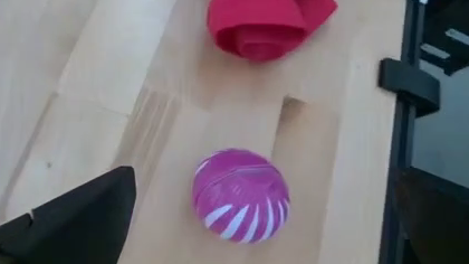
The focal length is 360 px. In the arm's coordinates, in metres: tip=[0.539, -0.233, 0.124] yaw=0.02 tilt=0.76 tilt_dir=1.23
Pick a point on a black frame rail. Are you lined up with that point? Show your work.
Black frame rail: pixel (399, 142)
Going straight down, the gripper lands at: (201, 212)
Error right in the picture ~ 0.158 m
Error up in the picture ~ 0.059 m
Picture right, in the arm's axes = (cos(yaw), sin(yaw)) = (cos(0.02), sin(0.02)) = (1.000, 0.020)
Picture up, in the arm's axes = (-sin(yaw), cos(yaw)) = (-0.020, 1.000)
Move = error right * picture right + error up * picture up = 0.158 * (1.000, 0.020) + 0.059 * (-0.020, 1.000) = (0.157, 0.062) m
Target = tip + move = (0.539, -0.233) + (0.157, 0.062) = (0.696, -0.171) m
Length of the move = sqrt(0.157**2 + 0.062**2) = 0.169 m
Lined up (within 0.02 m)? 0.169 >= 0.02, so no
